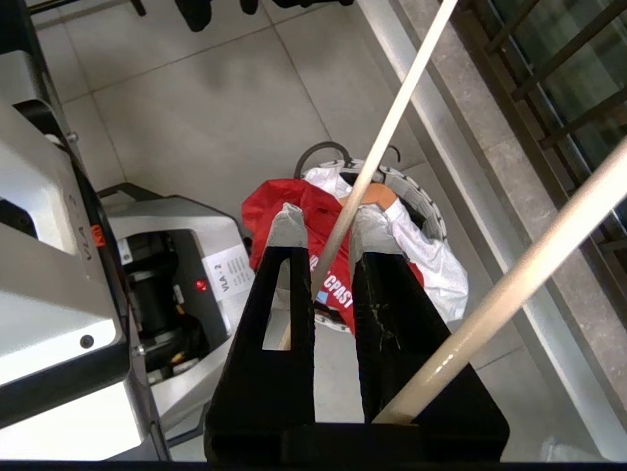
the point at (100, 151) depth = 1210 mm
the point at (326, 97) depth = 1271 mm
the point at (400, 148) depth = 1270 mm
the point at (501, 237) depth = 1132 mm
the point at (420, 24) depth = 1060 mm
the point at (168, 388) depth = 851 mm
